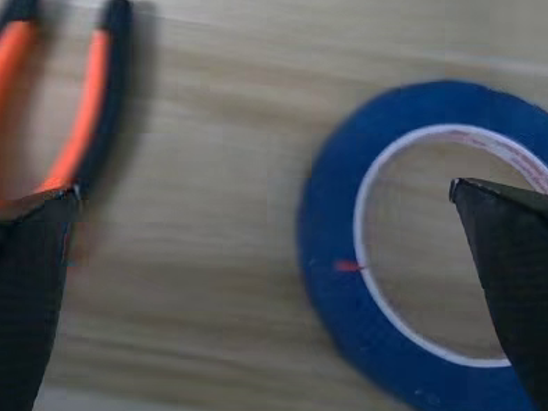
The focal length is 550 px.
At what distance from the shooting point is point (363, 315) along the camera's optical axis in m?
0.158

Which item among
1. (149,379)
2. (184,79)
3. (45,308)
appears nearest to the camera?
(45,308)

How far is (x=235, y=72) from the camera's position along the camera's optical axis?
0.182 m

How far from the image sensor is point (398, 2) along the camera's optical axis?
202 mm

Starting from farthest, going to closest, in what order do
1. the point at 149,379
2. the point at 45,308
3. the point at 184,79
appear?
the point at 184,79 > the point at 149,379 > the point at 45,308

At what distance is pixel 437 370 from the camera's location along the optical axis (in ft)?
0.514

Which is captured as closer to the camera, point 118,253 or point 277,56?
point 118,253

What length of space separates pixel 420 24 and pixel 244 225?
0.103 meters

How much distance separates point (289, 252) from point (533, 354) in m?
0.085

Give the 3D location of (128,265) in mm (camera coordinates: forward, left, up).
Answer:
(155, 42, -17)

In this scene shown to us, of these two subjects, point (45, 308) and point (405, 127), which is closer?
point (45, 308)

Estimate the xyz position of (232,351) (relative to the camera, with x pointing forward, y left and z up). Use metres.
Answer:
(0.153, 0.011, -0.040)

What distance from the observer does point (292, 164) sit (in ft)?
0.567

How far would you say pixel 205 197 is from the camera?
164 mm

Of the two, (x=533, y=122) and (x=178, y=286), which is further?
(x=533, y=122)

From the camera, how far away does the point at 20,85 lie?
165mm

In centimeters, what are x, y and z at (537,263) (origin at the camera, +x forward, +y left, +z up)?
(8.3, -3.8, -0.8)

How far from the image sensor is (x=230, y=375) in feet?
0.495

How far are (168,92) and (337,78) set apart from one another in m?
0.058

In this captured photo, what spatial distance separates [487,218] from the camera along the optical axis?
9.9 cm

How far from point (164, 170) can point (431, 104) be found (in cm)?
9.1

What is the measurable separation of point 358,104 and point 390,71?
0.019 metres
